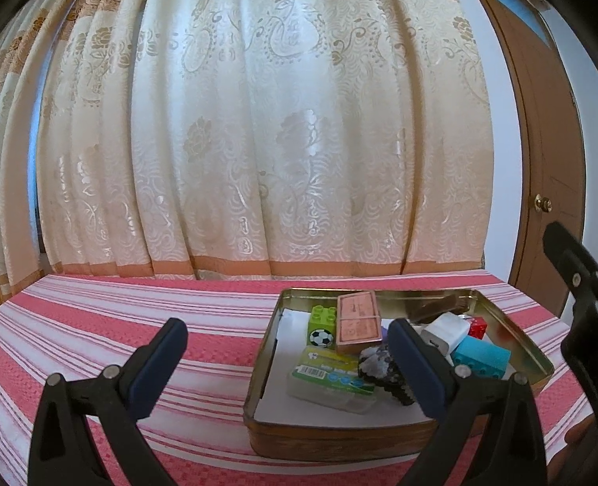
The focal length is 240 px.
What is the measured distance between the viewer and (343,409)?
16.4 centimetres

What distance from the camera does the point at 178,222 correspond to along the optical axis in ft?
1.34

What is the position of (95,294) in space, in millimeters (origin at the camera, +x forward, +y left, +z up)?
(332, 389, -97)

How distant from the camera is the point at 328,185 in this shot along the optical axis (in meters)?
0.40

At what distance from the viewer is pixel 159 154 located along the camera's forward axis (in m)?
0.35

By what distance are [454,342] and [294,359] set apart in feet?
0.55

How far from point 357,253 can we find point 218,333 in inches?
11.83

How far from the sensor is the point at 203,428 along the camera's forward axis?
14.4 cm

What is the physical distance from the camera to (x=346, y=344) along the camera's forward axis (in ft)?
0.64

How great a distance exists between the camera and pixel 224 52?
30.6cm

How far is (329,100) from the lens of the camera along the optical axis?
0.36 meters

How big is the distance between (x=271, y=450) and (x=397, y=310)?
0.792 feet

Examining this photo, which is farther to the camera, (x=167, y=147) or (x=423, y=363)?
(x=167, y=147)

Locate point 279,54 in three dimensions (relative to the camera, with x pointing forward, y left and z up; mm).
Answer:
(335, 30, 341)

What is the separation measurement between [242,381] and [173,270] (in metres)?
0.30

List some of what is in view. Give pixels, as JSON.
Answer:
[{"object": "filled tin", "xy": [517, 343]}]

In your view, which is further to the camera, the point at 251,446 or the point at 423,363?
the point at 251,446

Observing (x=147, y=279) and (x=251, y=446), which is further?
(x=147, y=279)
